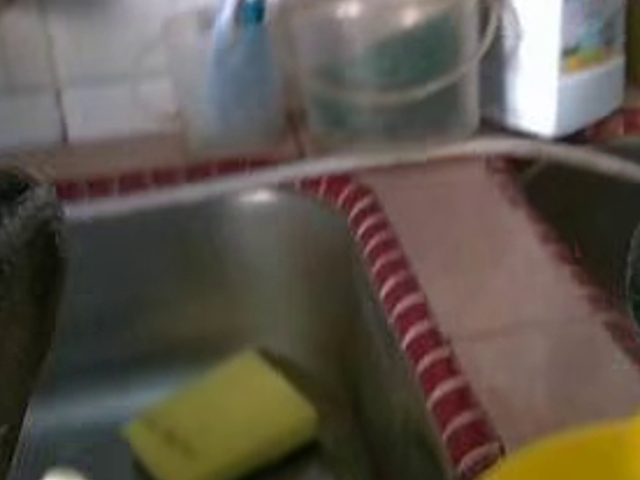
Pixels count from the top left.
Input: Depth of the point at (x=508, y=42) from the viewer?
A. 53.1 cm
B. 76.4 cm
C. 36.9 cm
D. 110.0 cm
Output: A
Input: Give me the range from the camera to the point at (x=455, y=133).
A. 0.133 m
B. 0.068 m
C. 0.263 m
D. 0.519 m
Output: D
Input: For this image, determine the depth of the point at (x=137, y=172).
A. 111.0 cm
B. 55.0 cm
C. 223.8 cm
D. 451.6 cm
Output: B
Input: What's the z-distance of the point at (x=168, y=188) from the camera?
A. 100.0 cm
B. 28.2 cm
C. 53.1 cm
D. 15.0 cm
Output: C
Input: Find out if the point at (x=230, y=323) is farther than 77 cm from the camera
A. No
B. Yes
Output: A
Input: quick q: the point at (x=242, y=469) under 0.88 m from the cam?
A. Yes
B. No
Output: A
